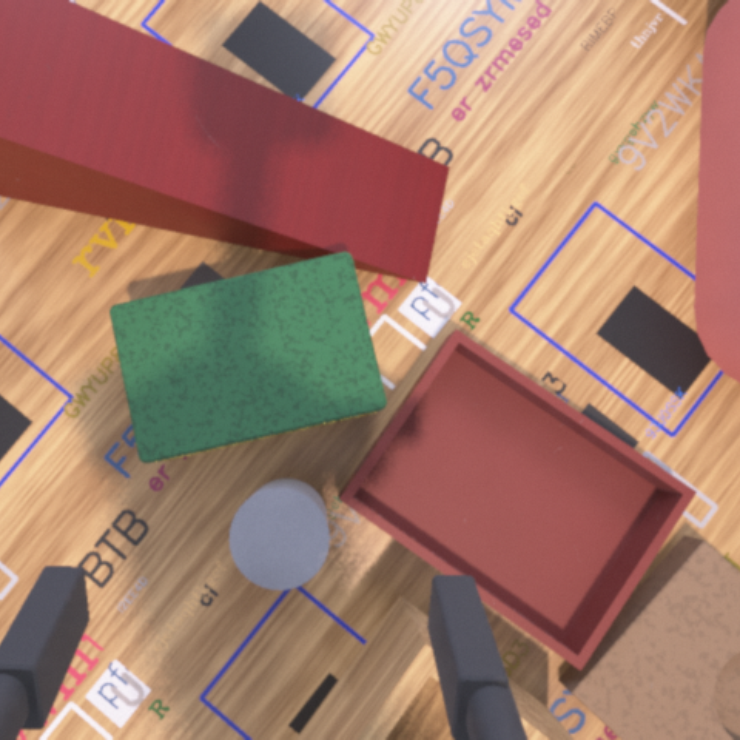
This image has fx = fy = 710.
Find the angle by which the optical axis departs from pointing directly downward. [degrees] approx. 7 degrees
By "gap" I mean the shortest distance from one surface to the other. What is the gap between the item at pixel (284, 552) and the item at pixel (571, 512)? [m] approx. 0.006 metres
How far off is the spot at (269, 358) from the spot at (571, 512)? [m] approx. 0.131 metres
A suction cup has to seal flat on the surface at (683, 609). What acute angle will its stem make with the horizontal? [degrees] approx. 90 degrees
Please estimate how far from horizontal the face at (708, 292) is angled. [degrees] approx. 90 degrees
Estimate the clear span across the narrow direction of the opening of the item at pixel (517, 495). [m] approx. 0.069 metres
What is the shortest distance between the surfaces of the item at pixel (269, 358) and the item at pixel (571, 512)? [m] approx. 0.006 metres
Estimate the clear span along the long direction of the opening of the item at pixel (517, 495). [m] approx. 0.096 metres
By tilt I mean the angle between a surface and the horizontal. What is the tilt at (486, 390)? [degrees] approx. 0 degrees
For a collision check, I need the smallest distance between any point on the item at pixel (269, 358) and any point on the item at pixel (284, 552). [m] approx. 0.017 metres
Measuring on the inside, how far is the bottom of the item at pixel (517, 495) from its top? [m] approx. 0.016 metres
